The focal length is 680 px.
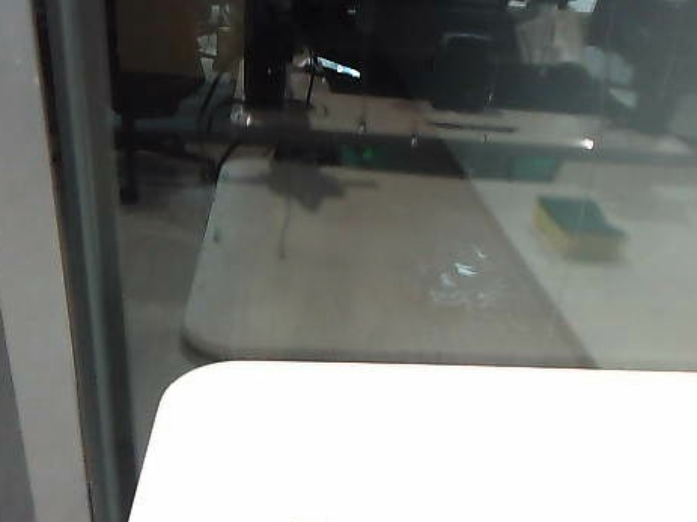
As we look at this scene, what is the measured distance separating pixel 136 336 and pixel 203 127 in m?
0.154

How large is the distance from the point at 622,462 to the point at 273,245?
0.850ft

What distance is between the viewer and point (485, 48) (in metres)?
0.400

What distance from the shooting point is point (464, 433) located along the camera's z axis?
427 millimetres

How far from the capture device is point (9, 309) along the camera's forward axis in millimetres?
389

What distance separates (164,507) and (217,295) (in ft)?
0.496

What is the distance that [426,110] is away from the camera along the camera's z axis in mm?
415

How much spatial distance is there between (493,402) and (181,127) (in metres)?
0.268

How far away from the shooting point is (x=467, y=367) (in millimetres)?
495

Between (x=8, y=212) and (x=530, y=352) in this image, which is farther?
(x=530, y=352)

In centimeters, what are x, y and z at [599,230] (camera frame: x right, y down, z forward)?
(17.2, -2.1, 46.3)

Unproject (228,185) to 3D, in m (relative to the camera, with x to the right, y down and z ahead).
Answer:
(-0.075, -0.047, 0.429)

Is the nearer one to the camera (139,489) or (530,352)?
(139,489)

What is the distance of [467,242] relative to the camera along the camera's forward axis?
45.9cm

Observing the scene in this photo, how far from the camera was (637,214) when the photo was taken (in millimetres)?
460

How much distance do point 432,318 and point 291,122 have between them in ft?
0.565

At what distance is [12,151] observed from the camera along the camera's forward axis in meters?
0.352

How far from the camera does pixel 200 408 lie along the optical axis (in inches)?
16.91

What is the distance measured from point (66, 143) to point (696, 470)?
1.354 ft

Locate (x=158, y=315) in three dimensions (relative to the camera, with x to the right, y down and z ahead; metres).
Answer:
(-0.128, 0.037, 0.467)
